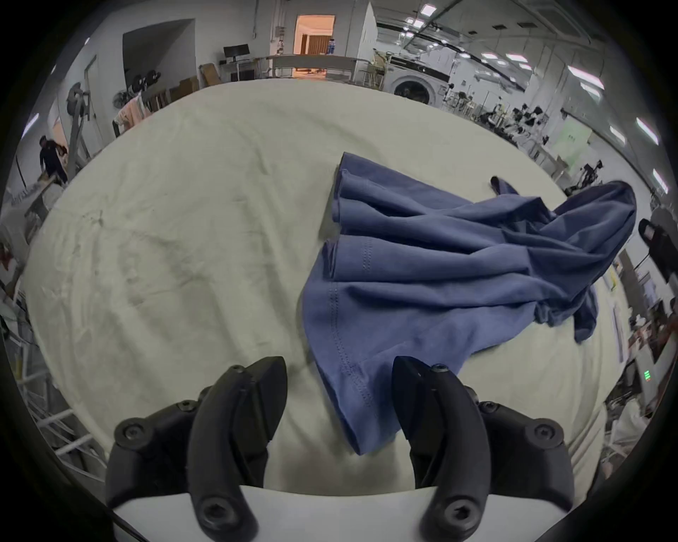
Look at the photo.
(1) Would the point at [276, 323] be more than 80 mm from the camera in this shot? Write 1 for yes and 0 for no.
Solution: 1
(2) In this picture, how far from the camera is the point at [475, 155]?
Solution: approx. 314 mm
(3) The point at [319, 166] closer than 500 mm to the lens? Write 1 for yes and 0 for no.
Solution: 1
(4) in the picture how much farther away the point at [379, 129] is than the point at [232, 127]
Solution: approx. 47 mm
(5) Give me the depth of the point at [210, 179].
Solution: approx. 163 mm
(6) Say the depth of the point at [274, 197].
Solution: approx. 158 mm
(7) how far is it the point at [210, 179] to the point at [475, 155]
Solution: approx. 470 mm
